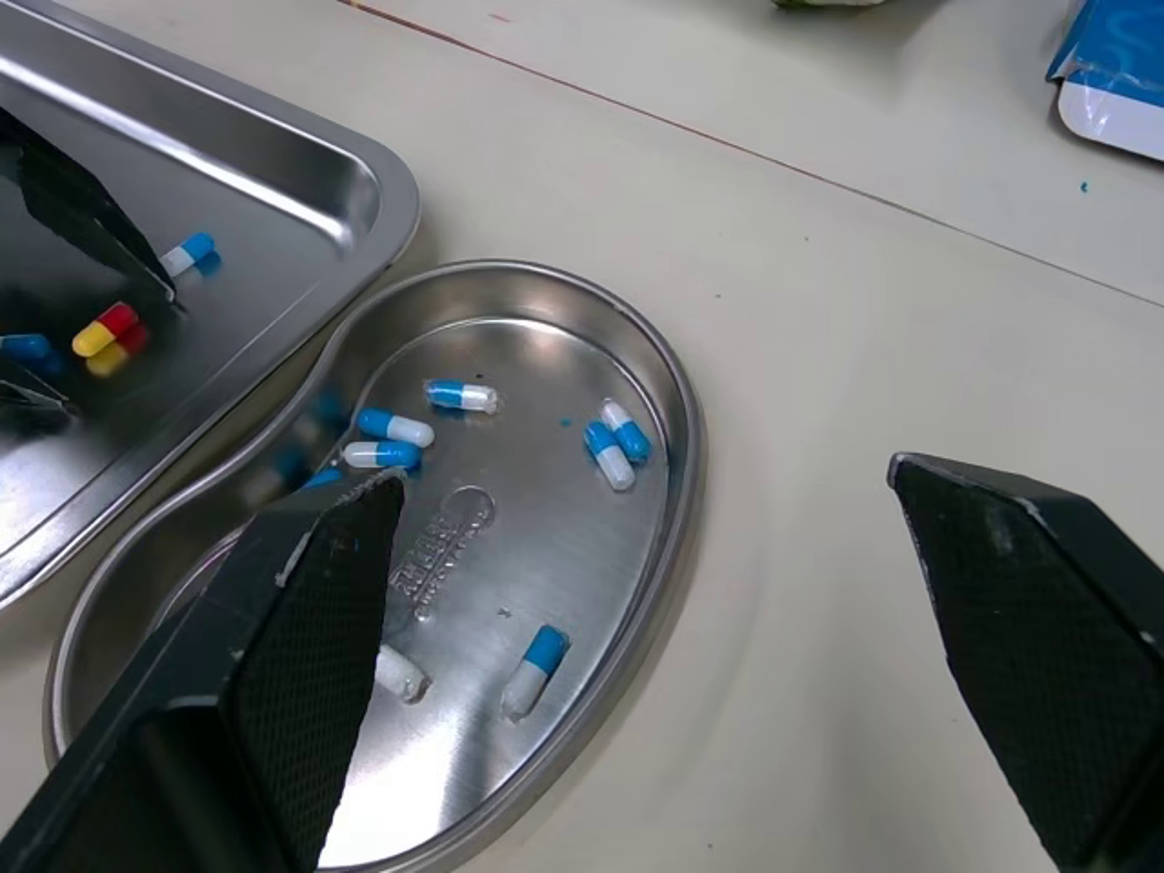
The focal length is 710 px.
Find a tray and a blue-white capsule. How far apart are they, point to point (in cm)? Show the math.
Tray: at (575, 555), depth ≈ 18.4 cm
Blue-white capsule: at (548, 650), depth ≈ 16.5 cm
Difference in the image plane ≈ 2.0 cm
Depth difference = 18.4 − 16.5 = 1.9 cm
Total distance = √(difference in the image plane² + depth difference²) = √(2.0² + 1.9²) = 2.8 cm
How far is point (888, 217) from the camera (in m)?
0.27
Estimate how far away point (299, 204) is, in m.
0.26
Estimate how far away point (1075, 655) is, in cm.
6.5
